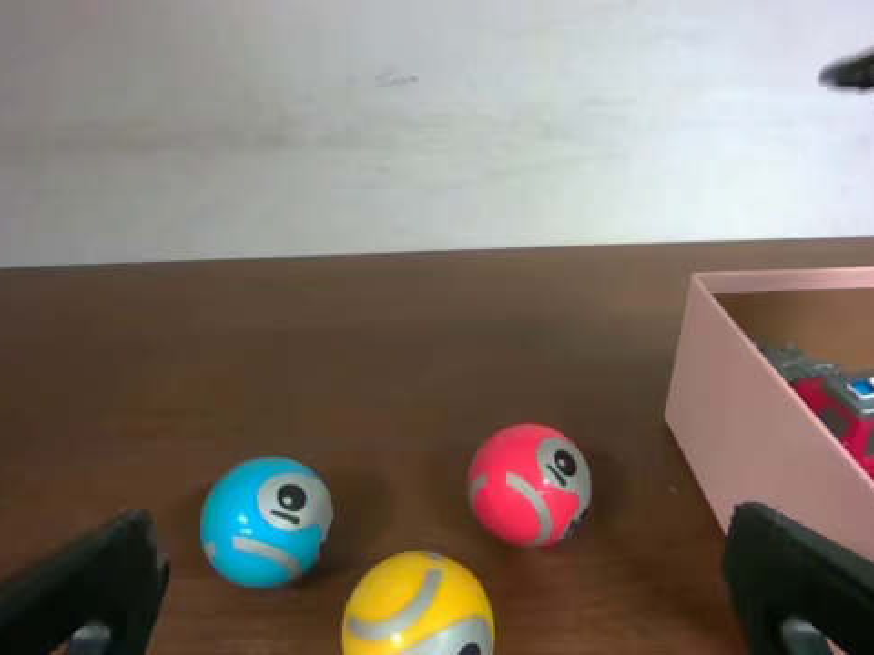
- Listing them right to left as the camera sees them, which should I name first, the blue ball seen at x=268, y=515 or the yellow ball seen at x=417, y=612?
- the yellow ball
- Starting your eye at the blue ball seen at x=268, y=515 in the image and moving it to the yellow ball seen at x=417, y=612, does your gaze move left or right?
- right
